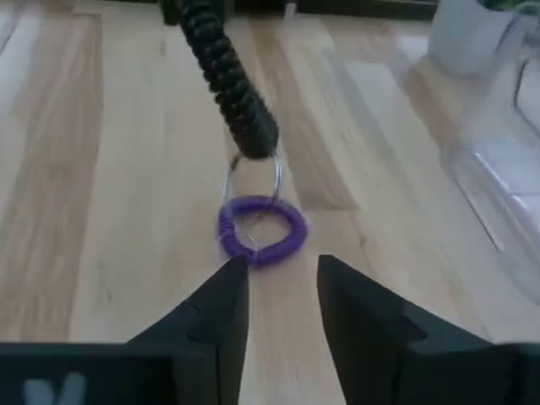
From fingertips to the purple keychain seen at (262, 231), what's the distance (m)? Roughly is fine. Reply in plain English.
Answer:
From the end effector fingertips to the purple keychain seen at (262, 231) it is 0.11 meters.
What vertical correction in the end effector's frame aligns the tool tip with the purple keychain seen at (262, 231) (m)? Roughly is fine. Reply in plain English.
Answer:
For the arm to point straight at the purple keychain seen at (262, 231), its up/down shift in the gripper frame is 0.04 meters down.
